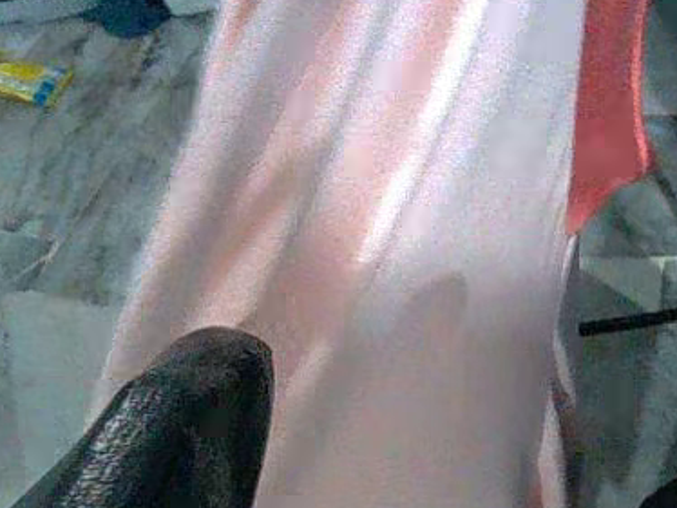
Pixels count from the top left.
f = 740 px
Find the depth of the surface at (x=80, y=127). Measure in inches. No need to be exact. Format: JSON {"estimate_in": 49}
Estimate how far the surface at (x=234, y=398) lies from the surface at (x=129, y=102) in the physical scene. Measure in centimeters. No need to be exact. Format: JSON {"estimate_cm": 125}
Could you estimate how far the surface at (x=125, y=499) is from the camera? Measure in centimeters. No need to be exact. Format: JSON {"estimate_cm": 6}
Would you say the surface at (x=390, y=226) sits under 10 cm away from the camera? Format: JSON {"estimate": false}
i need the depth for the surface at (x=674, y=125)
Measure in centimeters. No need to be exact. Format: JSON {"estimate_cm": 117}
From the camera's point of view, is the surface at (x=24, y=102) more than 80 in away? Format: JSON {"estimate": false}
